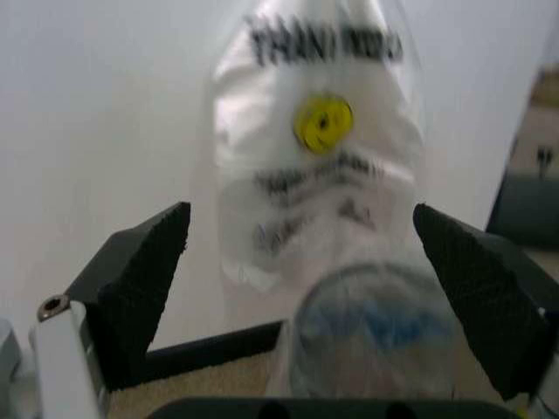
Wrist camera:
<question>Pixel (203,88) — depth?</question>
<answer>38 cm</answer>
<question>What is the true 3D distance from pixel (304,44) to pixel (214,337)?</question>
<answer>40 cm</answer>
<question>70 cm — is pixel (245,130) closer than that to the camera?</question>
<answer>yes</answer>
